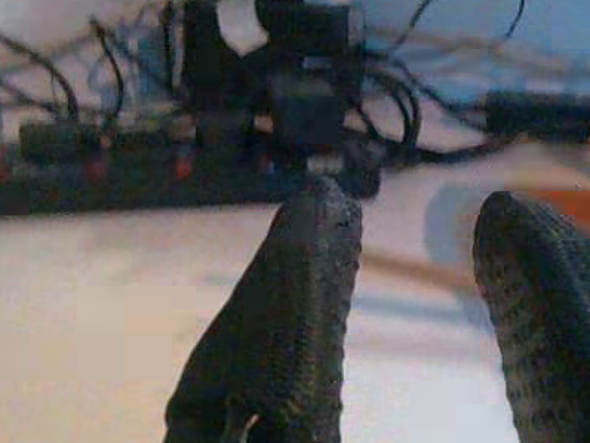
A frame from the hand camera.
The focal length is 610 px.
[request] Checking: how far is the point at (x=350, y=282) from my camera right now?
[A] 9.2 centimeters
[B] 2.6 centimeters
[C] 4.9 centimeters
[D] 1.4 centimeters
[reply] [A]
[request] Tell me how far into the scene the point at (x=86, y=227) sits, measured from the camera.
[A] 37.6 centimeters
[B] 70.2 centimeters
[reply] [A]
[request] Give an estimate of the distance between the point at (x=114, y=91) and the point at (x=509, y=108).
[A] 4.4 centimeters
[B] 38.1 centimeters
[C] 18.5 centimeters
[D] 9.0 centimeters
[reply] [B]
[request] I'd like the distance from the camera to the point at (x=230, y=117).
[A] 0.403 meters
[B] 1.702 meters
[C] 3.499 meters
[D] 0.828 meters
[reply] [A]
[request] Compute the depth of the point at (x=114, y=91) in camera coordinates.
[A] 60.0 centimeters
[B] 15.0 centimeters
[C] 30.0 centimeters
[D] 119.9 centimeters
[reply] [A]
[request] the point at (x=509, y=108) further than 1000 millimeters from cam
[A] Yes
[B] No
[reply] [B]
